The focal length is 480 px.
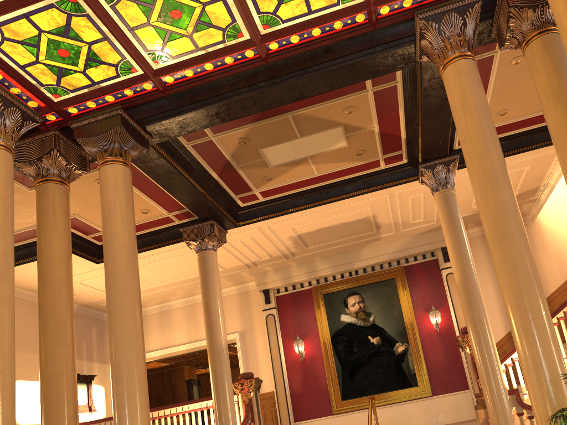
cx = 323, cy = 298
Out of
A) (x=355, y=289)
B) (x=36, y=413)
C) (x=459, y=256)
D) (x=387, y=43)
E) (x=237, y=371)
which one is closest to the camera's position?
(x=387, y=43)

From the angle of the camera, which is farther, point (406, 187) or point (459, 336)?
point (406, 187)

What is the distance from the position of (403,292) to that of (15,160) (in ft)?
30.0

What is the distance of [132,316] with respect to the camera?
16.5 ft

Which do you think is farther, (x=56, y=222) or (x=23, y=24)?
(x=56, y=222)

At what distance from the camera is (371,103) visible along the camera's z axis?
6601 mm

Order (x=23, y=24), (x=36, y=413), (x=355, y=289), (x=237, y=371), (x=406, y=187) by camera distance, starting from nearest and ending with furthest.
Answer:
(x=23, y=24)
(x=406, y=187)
(x=36, y=413)
(x=355, y=289)
(x=237, y=371)

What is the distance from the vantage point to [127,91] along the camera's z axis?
18.3 ft

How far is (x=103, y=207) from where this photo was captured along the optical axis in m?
5.33

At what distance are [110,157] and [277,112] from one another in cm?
224

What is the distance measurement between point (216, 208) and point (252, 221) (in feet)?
3.16

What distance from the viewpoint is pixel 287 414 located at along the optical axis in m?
12.5

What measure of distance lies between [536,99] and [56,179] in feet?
22.1

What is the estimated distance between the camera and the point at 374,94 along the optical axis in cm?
647

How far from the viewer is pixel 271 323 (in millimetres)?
13092

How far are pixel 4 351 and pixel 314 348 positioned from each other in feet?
29.3

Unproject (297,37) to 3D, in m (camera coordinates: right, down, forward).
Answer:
(-0.31, -2.85, 5.26)

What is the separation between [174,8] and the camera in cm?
464

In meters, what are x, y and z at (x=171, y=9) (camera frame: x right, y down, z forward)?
(-1.49, -2.79, 4.64)

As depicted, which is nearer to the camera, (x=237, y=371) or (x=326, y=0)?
(x=326, y=0)

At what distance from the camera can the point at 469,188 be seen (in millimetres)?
10253

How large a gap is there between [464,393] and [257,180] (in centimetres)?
734

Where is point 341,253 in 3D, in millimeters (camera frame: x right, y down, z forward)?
(529, -1184, 12802)
